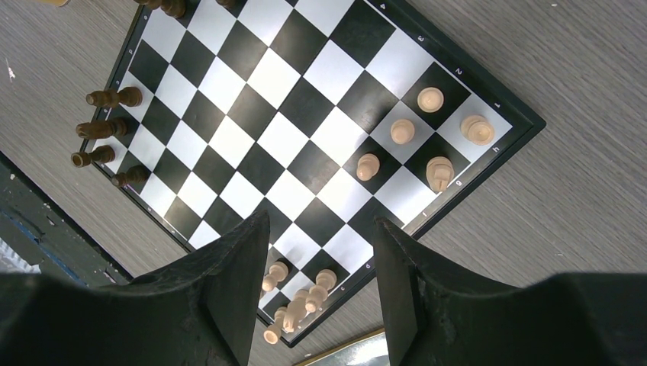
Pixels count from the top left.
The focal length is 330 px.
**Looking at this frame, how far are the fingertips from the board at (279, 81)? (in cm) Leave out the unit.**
13.4

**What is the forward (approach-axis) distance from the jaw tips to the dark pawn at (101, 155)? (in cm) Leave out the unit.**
12.8

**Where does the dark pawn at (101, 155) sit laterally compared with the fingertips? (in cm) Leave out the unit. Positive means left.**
20.3

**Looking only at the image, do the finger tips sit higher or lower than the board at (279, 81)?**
lower

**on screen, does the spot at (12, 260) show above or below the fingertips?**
below

